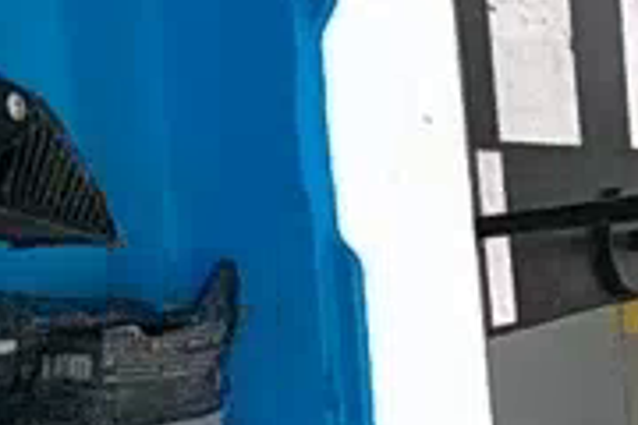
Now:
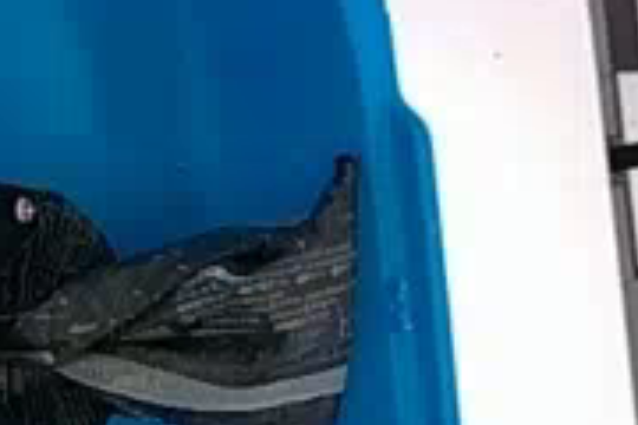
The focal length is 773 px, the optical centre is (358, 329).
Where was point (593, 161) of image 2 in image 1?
[466, 262]
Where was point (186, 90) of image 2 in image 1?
[163, 210]
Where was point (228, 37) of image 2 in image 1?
[202, 174]
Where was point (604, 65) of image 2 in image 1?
[465, 143]
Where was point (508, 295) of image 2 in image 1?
[399, 371]
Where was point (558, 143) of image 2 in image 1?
[439, 248]
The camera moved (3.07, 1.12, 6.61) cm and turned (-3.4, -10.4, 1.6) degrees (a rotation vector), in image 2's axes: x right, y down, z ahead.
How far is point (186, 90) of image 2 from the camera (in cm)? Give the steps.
Same point in image 1: (163, 210)
Lens distortion: small
With the camera's turn undone = (163, 210) rotated by (3.4, 10.4, -1.6) degrees = (302, 170)
Parallax in x = 302 − 186 = 116 px
Pixels from centre = 302 − 358 = -56 px
Depth = (focal length × move right − pixels from centre × move ahead) / parallax = (773 × 3.07 − (-56) × 6.61) / 116 = (2373.11 − (-370.16)) / 116 = 2743.27 / 116 = 23.6 cm
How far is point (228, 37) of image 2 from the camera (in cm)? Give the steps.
Same point in image 1: (202, 174)
Lens distortion: small
With the camera's turn undone = (202, 174) rotated by (3.4, 10.4, -1.6) degrees = (338, 132)
Parallax in x = 338 − 228 = 110 px
Pixels from centre = 338 − 358 = -20 px
Depth = (focal length × move right − pixels from centre × move ahead) / parallax = (773 × 3.07 − (-20) × 6.61) / 110 = (2373.11 − (-132.2)) / 110 = 2505.31 / 110 = 22.8 cm
